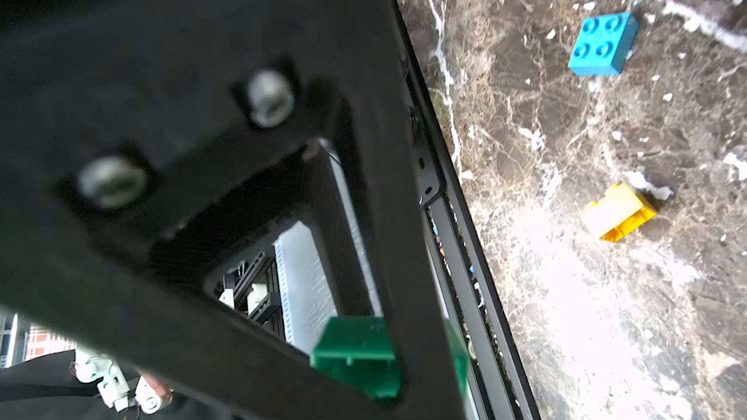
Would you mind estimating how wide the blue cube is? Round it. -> 0.04 metres
